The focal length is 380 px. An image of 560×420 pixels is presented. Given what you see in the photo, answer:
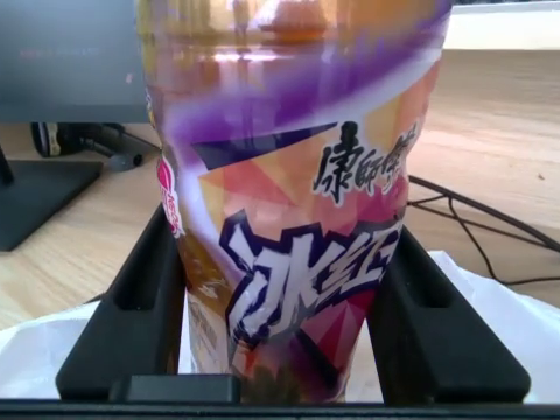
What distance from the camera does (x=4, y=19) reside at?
1.024 ft

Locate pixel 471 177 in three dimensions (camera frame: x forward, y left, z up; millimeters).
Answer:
(374, -175, 29)

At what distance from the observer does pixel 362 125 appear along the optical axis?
2.55 inches

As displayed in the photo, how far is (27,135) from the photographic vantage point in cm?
53.1

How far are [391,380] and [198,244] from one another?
5.3 cm

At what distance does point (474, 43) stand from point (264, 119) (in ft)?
0.74

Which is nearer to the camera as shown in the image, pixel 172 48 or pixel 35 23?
pixel 172 48

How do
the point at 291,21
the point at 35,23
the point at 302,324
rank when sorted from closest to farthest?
the point at 291,21
the point at 302,324
the point at 35,23

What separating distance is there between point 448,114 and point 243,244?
339 millimetres

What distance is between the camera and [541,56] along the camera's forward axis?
315mm

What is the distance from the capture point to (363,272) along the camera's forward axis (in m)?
0.08

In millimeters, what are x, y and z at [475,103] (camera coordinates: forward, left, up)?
(345, -165, 91)

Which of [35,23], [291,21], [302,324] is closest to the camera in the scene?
[291,21]

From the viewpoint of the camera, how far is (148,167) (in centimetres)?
48.6

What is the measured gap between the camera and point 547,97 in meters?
0.32

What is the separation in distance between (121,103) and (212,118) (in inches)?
11.73

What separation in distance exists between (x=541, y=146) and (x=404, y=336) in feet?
1.08

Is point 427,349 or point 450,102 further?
point 450,102

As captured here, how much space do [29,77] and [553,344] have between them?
1.318 ft

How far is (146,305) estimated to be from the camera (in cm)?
8.5

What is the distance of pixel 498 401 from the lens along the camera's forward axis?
0.07 metres

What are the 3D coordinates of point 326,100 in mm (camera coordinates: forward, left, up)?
(61, -7, 17)
